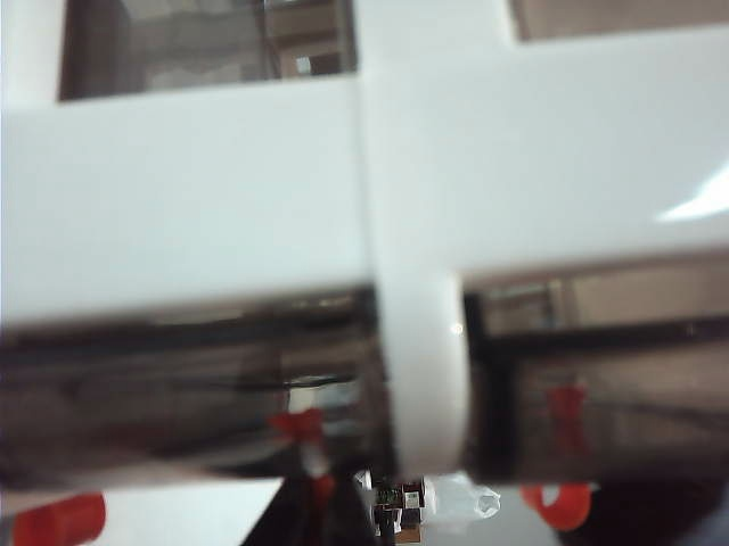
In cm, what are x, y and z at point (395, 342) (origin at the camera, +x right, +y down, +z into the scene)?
(0.3, 0.8, 6.2)

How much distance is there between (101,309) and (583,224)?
56 millimetres

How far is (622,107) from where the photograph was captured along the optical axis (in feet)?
0.18

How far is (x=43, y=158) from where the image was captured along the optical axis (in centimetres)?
5.8

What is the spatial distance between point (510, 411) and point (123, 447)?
0.168ft

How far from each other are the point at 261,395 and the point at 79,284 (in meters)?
0.03

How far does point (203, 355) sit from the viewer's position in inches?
2.53

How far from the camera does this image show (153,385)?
65mm

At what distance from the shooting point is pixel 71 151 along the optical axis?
0.06 meters

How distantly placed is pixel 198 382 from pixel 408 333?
0.089 feet

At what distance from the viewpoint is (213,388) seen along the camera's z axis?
66 millimetres

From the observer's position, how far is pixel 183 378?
6.5 cm

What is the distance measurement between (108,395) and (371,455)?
0.04 meters

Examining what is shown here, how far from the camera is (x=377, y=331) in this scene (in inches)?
2.45

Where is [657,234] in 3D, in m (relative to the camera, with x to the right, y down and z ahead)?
(0.032, -0.004, 0.058)

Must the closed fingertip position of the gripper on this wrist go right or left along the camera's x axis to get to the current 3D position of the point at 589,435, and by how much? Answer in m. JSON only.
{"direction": "right", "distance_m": 0.038}

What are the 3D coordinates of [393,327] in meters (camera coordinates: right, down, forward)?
(0.002, 0.006, 0.061)

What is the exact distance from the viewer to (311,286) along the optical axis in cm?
6.0

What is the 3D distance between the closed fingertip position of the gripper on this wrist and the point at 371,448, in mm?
29

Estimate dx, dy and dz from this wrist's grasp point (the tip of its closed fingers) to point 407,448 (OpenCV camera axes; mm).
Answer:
(14, -15, -25)
